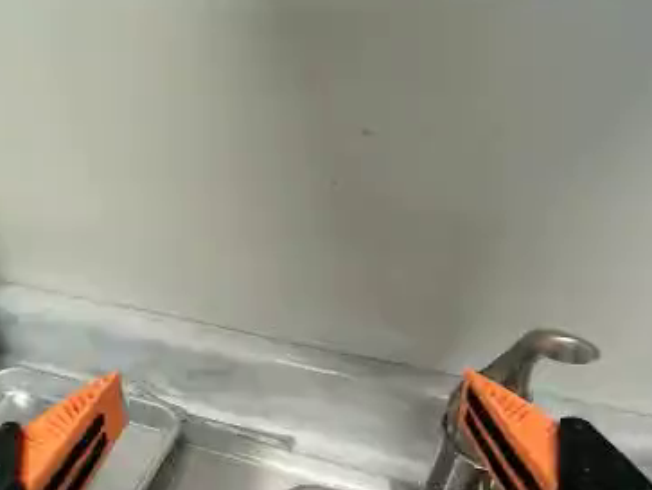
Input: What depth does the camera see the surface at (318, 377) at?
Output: roughly 0.388m
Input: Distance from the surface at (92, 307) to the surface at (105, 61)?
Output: roughly 0.251m
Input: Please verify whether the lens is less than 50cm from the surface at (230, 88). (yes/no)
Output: yes
